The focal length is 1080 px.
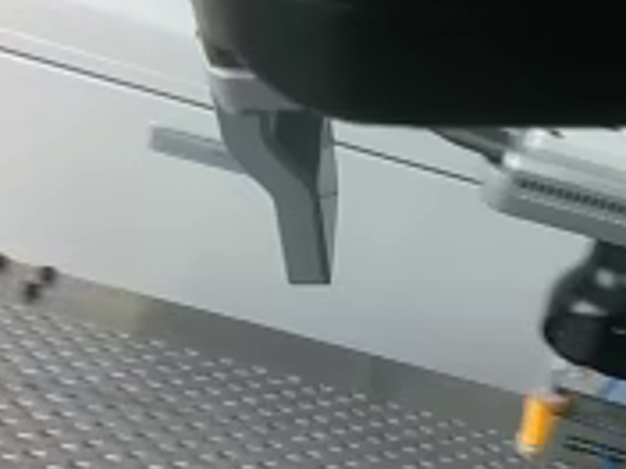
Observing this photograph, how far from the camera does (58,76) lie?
113.1 centimetres

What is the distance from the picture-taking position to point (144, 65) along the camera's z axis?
1.142 m

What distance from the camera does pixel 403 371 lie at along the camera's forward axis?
2.242 ft

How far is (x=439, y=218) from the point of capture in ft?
3.719

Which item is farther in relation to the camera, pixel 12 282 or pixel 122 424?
pixel 12 282

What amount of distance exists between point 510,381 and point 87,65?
562 millimetres

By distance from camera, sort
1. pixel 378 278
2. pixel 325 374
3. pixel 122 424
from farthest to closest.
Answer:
pixel 378 278, pixel 325 374, pixel 122 424

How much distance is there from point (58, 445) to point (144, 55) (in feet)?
2.411

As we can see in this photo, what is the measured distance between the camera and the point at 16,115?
1151 millimetres

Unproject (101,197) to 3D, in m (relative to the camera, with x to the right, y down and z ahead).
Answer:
(-0.220, -0.039, 1.168)

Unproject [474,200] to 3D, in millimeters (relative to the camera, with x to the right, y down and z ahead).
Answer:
(170, -36, 1124)

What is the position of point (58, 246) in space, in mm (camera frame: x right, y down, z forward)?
(-269, 13, 1195)

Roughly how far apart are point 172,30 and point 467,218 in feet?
1.483

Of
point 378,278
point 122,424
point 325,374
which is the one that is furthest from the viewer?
point 378,278

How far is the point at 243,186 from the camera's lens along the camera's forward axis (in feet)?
3.757

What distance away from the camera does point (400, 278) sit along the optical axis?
1.160 m

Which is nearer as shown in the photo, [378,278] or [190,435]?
[190,435]

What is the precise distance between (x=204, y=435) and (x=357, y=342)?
0.646m

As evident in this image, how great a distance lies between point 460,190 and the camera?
1122 millimetres

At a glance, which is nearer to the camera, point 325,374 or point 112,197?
point 325,374

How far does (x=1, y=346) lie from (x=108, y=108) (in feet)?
1.897

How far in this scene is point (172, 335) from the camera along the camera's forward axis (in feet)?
2.141

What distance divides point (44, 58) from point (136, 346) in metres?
0.584
